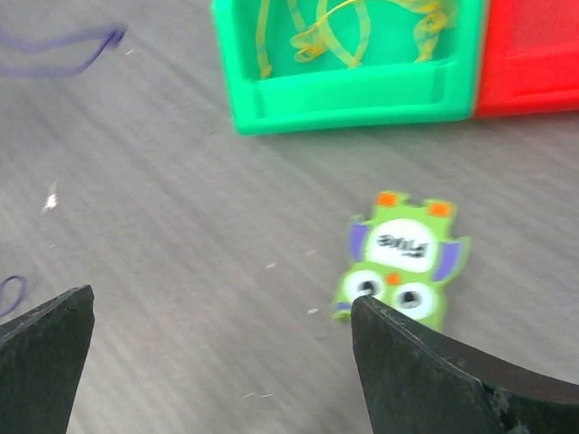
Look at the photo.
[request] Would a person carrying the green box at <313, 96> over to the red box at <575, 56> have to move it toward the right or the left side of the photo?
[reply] right
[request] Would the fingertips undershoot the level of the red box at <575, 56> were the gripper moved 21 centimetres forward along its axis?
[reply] No
